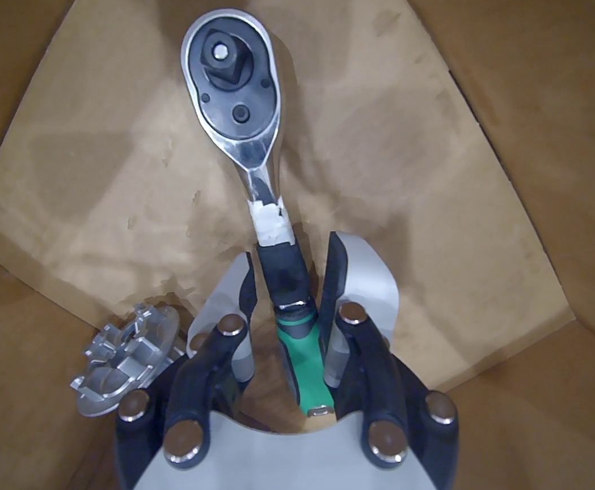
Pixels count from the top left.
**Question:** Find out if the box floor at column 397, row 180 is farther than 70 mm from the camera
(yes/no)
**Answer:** Yes

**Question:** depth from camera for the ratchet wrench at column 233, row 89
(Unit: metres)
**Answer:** Approximately 0.090 m

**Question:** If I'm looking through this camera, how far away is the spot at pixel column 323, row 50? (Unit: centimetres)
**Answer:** Approximately 10.2 cm

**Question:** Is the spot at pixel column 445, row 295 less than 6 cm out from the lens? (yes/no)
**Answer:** No

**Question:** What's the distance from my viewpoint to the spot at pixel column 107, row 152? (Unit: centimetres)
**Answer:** Approximately 11.8 cm

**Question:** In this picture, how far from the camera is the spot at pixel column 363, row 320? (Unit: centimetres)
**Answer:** Approximately 8.2 cm

